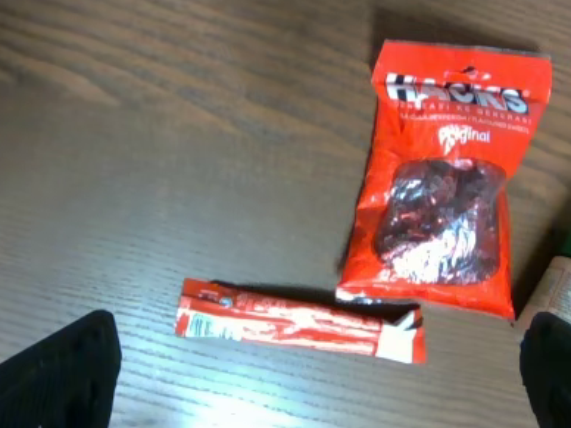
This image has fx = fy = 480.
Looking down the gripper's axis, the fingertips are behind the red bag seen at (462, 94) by 8 inches.
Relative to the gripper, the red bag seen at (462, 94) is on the right.
